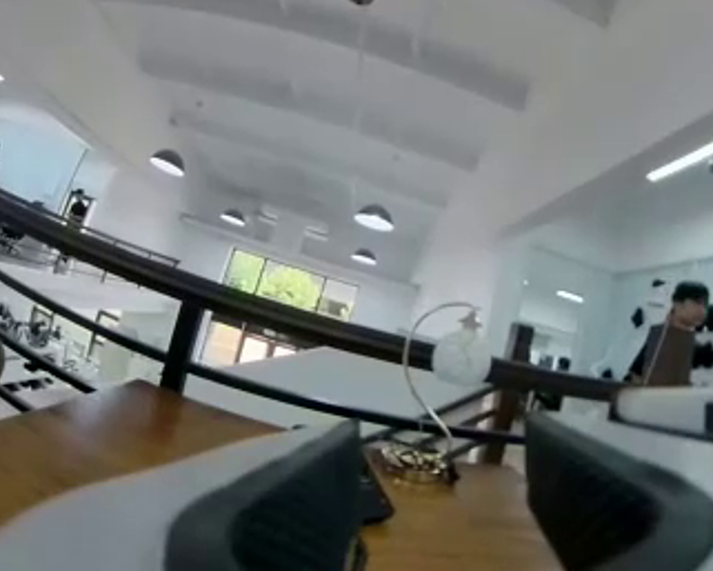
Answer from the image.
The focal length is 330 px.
Out of the phone at (374, 487) and the spot at (700, 134), which is closer in?
1: the spot at (700, 134)
2: the phone at (374, 487)
2
Out of the spot at (218, 116) and the spot at (660, 327), which is closer in?
1: the spot at (660, 327)
2: the spot at (218, 116)
1
Out of the spot at (574, 81) and the spot at (440, 23), which is closer in?
1: the spot at (574, 81)
2: the spot at (440, 23)
1
Out of the spot at (629, 161) and the spot at (280, 58), which is closer in?
1: the spot at (280, 58)
2: the spot at (629, 161)
2
Give me the direct distance from the phone at (374, 487) to the spot at (700, 134).
1: 1.17 metres
2: 1.98 metres
3: 5.70 metres
4: 3.36 metres
2
Q: distance between the spot at (574, 81) and the spot at (280, 58)?
1: 0.53 metres
2: 1.85 metres
3: 3.48 metres
4: 0.99 metres
3
dist the spot at (440, 23) to the spot at (629, 161)?
1: 4.96 metres
2: 0.50 metres
3: 1.07 metres
4: 2.31 metres
4
